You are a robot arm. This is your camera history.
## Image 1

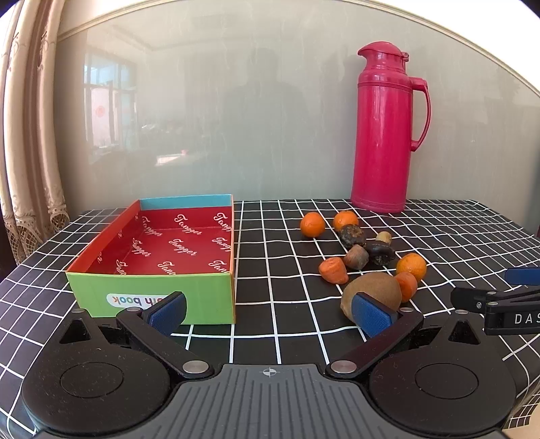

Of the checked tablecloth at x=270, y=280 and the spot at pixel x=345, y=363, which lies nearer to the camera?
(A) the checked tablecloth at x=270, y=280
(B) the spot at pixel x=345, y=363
(B)
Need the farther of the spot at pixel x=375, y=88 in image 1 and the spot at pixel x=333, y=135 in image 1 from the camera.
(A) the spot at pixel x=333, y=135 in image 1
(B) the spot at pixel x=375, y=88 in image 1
(A)
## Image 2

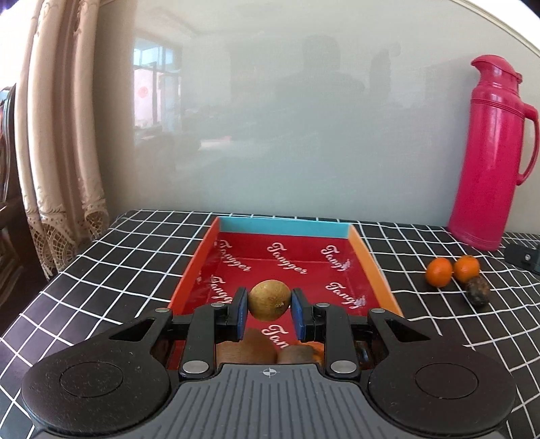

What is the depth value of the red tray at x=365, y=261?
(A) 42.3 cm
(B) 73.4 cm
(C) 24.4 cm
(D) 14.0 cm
(C)
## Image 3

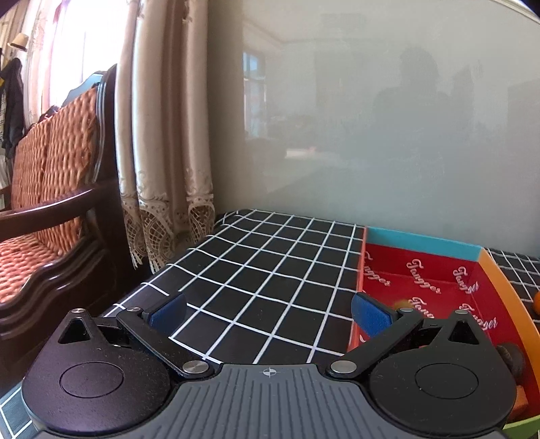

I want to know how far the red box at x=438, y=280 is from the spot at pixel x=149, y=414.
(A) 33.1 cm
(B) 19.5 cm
(A)
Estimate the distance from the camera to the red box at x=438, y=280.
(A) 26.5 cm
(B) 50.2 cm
(A)
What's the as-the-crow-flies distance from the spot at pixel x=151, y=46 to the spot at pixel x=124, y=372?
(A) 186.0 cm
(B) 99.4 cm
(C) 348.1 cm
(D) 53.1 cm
(D)
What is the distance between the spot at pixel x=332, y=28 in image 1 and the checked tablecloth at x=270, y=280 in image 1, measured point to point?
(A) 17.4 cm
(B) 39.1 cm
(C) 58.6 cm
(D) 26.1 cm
(C)
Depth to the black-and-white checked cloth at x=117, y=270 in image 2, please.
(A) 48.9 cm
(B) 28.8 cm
(B)
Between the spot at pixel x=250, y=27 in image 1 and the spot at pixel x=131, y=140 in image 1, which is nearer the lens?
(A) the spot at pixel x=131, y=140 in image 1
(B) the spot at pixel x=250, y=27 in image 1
(B)
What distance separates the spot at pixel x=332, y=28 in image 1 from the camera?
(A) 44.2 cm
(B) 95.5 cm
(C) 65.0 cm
(A)
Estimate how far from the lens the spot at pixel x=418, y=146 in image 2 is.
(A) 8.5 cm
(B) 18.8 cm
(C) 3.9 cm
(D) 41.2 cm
(D)
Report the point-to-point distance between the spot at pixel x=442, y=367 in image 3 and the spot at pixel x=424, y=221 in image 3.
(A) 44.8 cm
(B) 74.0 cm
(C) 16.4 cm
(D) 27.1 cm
(A)
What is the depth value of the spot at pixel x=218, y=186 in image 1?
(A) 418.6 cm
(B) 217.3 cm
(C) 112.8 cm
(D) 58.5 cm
(D)
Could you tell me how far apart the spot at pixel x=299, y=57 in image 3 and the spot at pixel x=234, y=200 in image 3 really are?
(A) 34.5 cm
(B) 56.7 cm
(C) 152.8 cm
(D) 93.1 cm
(A)
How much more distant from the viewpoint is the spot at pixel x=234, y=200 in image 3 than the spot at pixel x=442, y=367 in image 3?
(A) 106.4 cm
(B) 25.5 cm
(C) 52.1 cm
(C)
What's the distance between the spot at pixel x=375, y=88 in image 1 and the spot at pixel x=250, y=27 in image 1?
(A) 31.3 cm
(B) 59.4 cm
(A)
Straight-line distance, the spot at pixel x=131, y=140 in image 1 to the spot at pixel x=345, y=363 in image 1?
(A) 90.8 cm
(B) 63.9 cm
(B)
